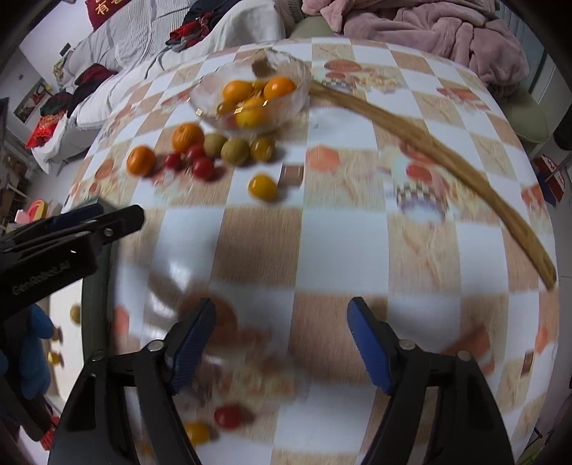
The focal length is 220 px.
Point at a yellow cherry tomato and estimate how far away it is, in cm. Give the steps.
Pixel: (263, 187)
Edges: (250, 181), (276, 194)
Span in the image = √((276 - 250)² + (194 - 181)²) = 29 px
True span ≈ 2.3 cm
Depth = focal length · true span / span in the image = 220 · 2.3 / 29 = 17.4 cm
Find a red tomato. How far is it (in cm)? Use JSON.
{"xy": [203, 167], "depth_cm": 18.1}
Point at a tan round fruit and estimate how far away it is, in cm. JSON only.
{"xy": [235, 152], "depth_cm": 17.7}
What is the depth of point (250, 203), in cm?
17.9
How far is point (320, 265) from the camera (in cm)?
15.3
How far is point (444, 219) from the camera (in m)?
0.14
